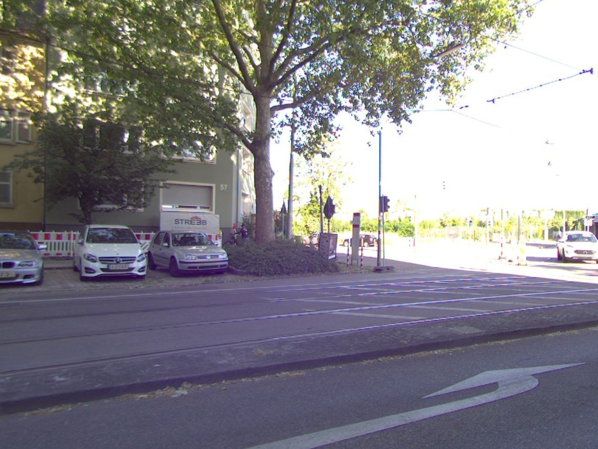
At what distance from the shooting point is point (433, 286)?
11.6 meters

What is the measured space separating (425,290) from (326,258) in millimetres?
6961

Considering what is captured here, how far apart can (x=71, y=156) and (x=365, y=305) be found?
1695cm

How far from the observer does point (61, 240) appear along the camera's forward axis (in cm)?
1953

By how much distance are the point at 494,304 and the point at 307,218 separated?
55449mm

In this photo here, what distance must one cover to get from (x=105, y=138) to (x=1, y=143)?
5.34 meters

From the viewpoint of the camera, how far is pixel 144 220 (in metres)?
26.7

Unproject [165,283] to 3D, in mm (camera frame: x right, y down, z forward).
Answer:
(-3439, 1478, 12592)

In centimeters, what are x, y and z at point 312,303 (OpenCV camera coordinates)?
(27, 140, 861)

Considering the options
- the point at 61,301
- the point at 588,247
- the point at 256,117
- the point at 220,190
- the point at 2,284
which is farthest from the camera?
the point at 220,190

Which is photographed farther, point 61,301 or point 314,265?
point 314,265

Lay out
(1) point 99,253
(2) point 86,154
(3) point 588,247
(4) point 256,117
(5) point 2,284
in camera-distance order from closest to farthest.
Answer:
(5) point 2,284 → (1) point 99,253 → (4) point 256,117 → (2) point 86,154 → (3) point 588,247

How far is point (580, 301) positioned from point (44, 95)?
82.1 ft

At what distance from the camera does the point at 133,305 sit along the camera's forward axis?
849 centimetres

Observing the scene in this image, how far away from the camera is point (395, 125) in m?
25.6

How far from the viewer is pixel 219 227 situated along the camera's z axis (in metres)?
24.9

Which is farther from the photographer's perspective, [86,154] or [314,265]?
[86,154]

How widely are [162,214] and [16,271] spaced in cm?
1388

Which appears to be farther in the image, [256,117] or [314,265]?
[256,117]

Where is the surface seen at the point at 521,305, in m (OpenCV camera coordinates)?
(4.22, 1.47, 8.55)

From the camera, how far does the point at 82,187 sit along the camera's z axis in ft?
72.2

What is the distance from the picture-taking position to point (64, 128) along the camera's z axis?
22.3 m

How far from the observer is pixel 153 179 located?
26.9 metres
